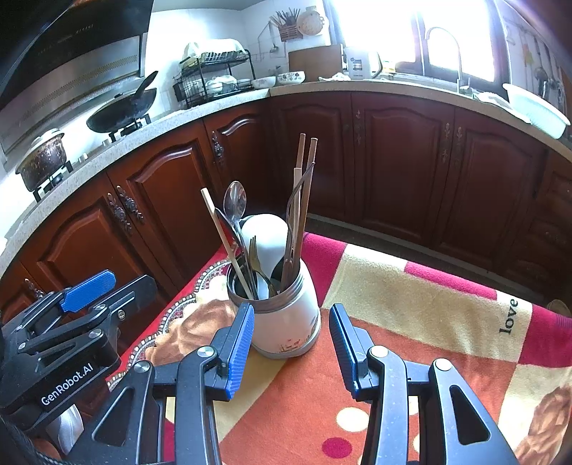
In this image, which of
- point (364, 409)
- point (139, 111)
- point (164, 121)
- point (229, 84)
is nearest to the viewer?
point (364, 409)

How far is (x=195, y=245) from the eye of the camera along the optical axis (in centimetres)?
83.6

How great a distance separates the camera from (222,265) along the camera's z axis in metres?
0.43

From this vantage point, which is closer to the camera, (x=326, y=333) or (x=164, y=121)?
(x=326, y=333)

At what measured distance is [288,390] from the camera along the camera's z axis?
0.785 feet

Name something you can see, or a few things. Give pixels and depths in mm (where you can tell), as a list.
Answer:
- white ladle (266, 233): 229 mm
- tap (459, 70)
- white utensil holder (286, 322): 217 mm
- pot (43, 157)

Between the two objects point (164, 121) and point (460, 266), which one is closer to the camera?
point (164, 121)

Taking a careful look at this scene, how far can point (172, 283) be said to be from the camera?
2.564 feet

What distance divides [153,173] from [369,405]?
793 millimetres

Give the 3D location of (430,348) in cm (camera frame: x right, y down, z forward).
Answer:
(19.0, 12.6, 23.0)

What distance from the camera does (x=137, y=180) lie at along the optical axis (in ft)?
1.79

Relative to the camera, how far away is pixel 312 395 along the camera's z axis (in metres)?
0.23

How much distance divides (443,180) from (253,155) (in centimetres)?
82.9

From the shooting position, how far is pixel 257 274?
24.3 centimetres

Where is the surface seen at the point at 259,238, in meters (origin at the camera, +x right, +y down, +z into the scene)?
(-0.030, -0.016, 0.229)

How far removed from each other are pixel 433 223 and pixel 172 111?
150.0cm

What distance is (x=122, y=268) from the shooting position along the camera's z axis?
0.59 m

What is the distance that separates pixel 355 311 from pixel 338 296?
34mm
